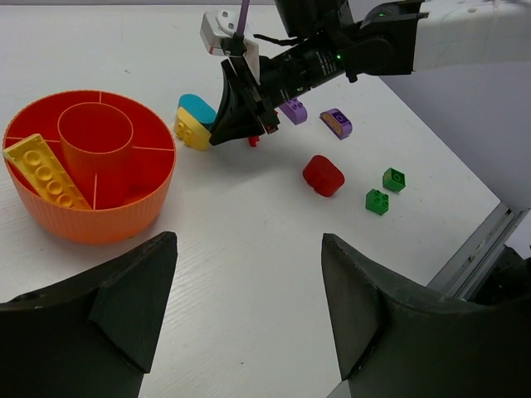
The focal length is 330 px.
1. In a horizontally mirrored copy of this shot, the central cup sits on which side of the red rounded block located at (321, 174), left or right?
Right
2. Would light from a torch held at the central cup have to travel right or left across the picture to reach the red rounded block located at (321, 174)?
Right
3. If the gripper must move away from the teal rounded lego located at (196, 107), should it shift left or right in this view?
Right
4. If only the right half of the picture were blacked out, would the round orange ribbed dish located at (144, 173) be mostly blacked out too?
No
